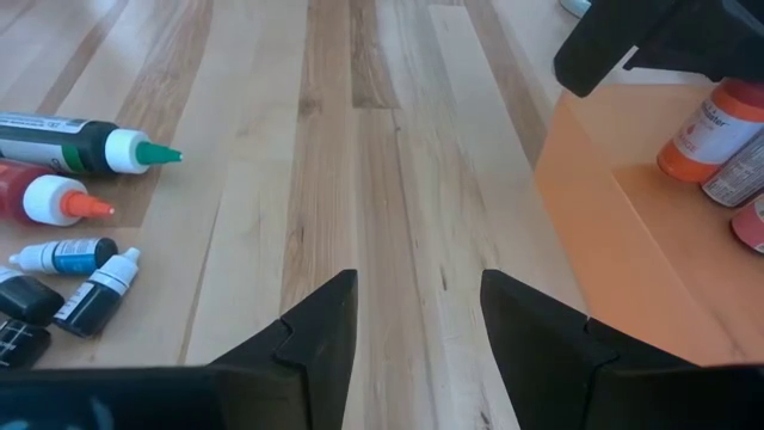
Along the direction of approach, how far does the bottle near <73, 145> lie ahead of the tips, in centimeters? about 13.2 centimeters
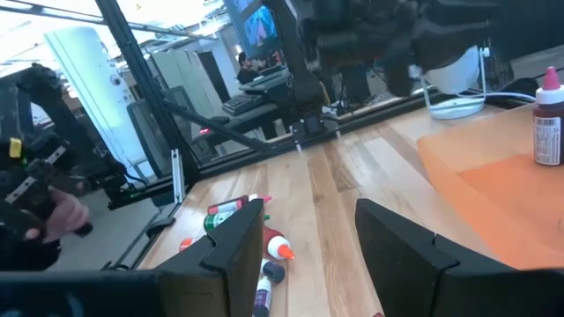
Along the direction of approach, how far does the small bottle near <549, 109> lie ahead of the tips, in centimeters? about 23.8 centimeters
